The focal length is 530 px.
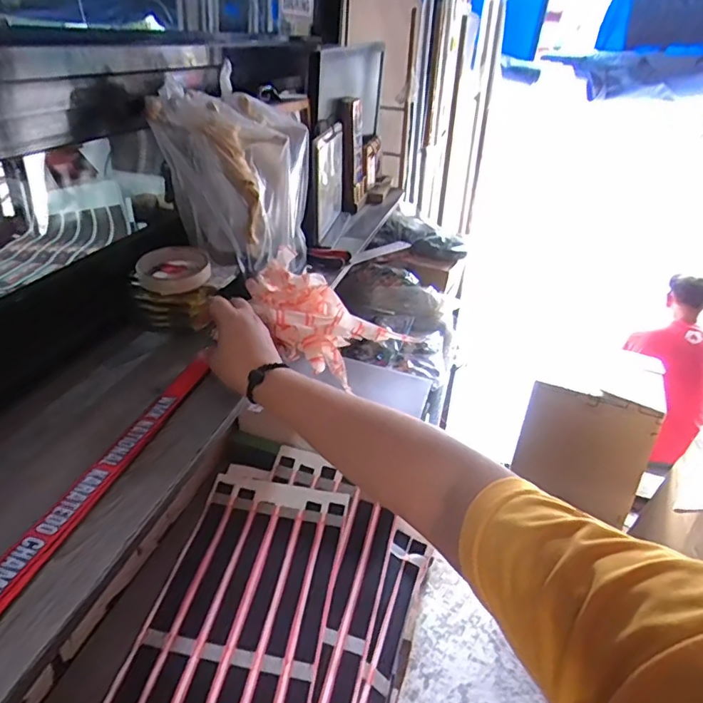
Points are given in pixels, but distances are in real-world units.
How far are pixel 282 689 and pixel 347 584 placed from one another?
14.9 centimetres

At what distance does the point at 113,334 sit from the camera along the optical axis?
2.294 feet

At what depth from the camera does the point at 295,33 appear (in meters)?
1.405

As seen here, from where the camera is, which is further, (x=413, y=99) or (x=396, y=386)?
(x=413, y=99)

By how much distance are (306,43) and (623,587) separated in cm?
149.9

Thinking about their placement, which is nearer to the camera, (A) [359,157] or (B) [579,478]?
(A) [359,157]

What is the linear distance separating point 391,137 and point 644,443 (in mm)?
1176

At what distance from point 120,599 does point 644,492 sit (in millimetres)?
2029

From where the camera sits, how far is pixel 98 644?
594mm

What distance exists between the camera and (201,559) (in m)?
0.703

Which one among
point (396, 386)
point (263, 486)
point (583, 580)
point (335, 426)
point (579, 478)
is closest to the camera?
point (583, 580)

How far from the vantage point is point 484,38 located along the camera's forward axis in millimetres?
1428

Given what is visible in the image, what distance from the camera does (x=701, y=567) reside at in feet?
0.861

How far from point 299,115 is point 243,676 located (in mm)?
903

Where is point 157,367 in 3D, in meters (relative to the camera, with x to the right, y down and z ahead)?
(-0.219, 0.018, 0.594)

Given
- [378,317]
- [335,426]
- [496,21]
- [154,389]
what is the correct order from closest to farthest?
[335,426] < [154,389] < [378,317] < [496,21]

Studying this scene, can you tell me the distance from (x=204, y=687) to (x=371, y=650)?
19.5cm

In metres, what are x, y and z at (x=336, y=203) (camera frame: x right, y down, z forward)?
(-0.034, -0.324, 1.152)

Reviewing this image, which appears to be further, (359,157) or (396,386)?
(359,157)

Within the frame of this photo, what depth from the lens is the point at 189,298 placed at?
2.203ft

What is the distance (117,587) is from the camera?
643 millimetres

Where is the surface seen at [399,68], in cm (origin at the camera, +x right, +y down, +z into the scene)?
(15.0, -88.3, 163.9)

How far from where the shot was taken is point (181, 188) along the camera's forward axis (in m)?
0.727
